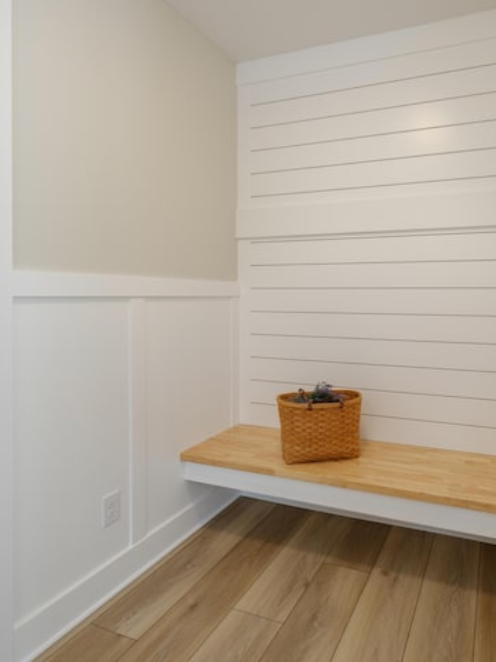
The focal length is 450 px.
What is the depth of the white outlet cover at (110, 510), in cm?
165.0
